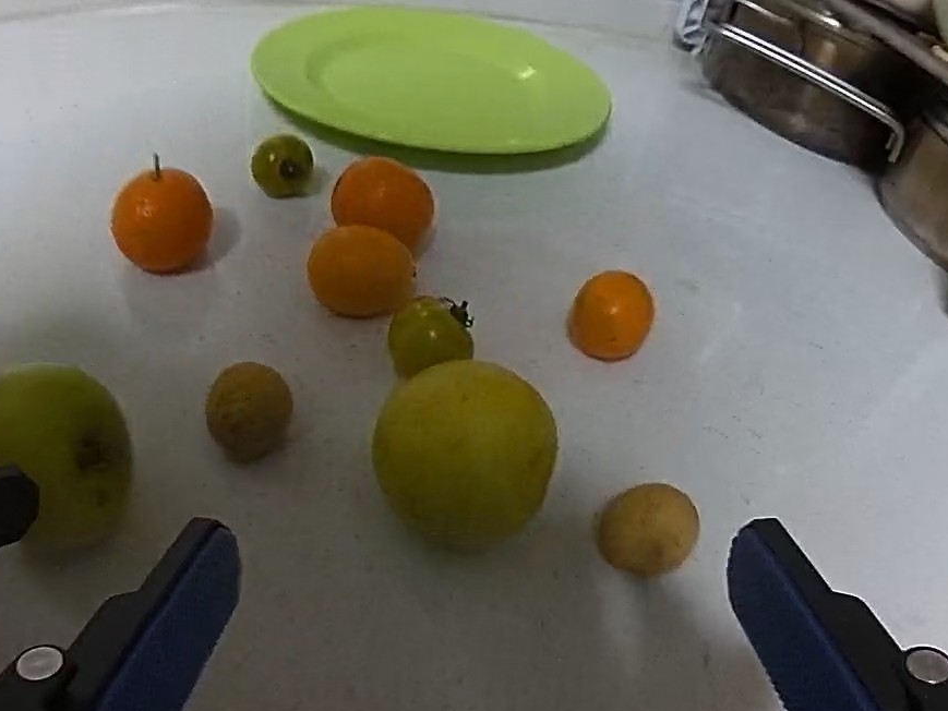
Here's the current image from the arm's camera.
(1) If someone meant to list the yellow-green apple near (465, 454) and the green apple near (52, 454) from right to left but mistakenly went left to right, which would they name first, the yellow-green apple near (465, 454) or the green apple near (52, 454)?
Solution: the green apple
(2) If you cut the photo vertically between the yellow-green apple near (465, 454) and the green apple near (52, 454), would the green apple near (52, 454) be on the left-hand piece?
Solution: yes
